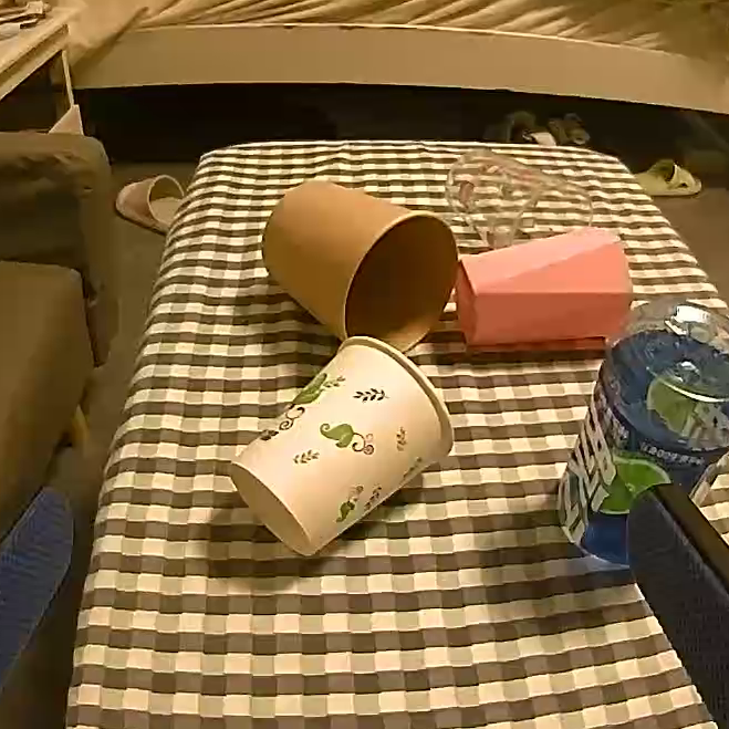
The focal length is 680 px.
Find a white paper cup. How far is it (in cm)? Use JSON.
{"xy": [370, 423], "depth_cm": 27.4}
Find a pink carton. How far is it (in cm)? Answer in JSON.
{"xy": [560, 288], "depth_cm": 36.7}
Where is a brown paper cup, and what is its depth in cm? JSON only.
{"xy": [357, 248], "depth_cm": 34.1}
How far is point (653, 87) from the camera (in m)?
1.423
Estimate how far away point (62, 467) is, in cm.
90.2
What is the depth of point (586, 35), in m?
1.374
